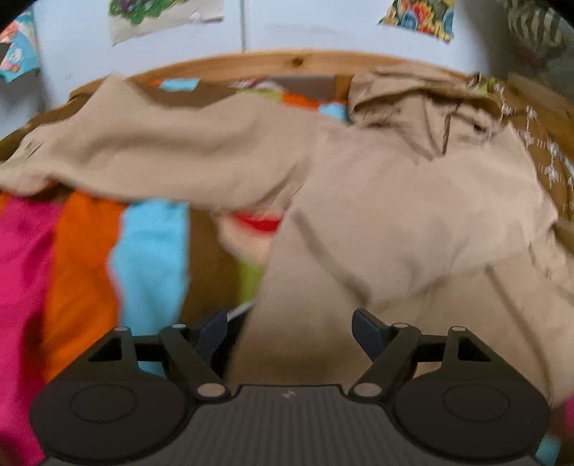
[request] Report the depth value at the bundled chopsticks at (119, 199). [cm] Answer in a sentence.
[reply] The camera can't see the bundled chopsticks from here.
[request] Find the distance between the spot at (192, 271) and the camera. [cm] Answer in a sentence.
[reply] The depth is 22.5 cm.
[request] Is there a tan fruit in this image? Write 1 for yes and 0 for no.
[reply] 0
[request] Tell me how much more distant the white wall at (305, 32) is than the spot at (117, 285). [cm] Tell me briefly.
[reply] 30.0 cm farther.
